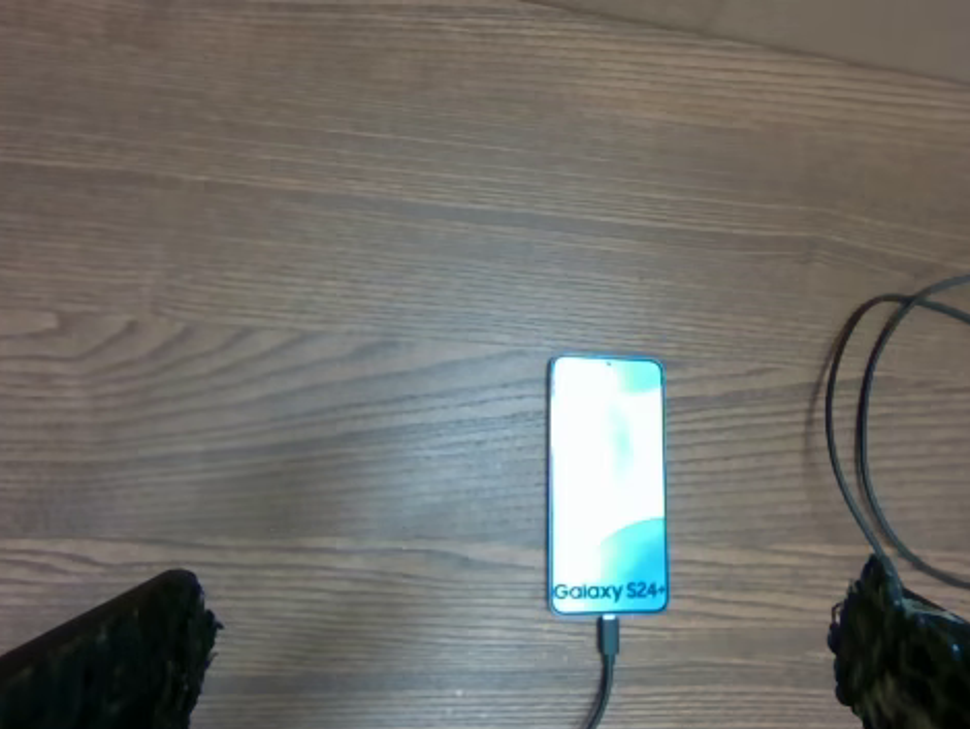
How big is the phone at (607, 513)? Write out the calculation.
Real size ≈ 15.5 cm
Endpoints: (607, 358), (607, 612)
Size in the image = 612 - 358 = 254 px
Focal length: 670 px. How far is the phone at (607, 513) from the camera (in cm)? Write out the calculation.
Distance from the camera = focal length × real size / size in the image = 670 × 15.5 / 254 = 40.9 cm
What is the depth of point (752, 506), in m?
0.443
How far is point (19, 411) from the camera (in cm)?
35.8
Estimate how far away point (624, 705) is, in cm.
40.0
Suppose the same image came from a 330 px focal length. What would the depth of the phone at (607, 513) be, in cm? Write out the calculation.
Distance from the camera = focal length × real size / size in the image = 330 × 15.5 / 254 = 20.1 cm
